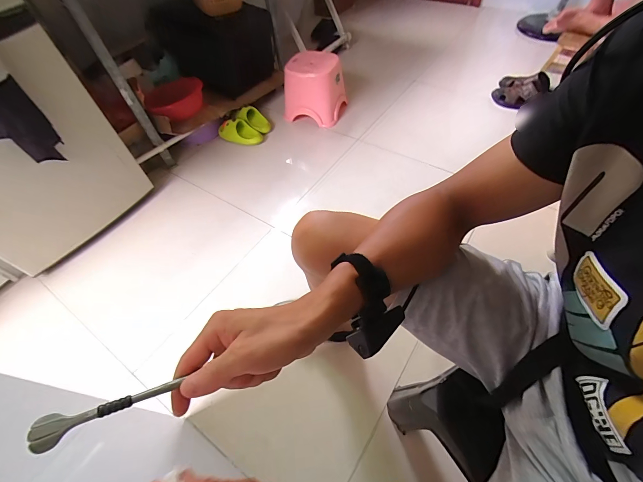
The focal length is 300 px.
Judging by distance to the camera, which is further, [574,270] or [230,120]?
[230,120]

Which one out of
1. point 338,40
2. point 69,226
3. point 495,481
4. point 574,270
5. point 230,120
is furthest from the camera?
point 338,40

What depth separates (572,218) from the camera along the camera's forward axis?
269 mm

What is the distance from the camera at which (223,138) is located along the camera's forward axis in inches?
54.16

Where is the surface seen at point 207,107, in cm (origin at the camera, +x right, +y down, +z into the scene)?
(-48.4, -56.4, 128.0)

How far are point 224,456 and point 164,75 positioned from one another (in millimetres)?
1368

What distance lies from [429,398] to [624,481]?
288 millimetres

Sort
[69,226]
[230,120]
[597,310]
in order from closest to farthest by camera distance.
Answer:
[597,310] → [69,226] → [230,120]

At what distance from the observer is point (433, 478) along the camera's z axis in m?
0.67

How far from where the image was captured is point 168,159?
4.226 feet

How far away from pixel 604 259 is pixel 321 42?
6.764 ft

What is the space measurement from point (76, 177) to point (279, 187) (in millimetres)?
769

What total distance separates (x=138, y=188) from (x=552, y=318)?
124.9 cm

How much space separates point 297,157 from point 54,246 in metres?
1.02

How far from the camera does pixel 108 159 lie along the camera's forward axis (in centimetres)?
98.6

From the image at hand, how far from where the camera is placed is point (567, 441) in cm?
31.6

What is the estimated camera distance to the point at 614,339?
0.24 meters

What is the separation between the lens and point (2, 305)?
96.7cm

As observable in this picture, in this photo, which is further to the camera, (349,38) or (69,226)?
(349,38)

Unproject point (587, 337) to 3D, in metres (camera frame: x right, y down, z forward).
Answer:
(0.242, 0.088, 0.275)

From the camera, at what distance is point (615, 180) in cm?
23.0

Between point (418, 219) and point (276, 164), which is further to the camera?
point (276, 164)

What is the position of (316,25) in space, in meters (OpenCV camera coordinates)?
(-0.031, -1.408, 1.972)
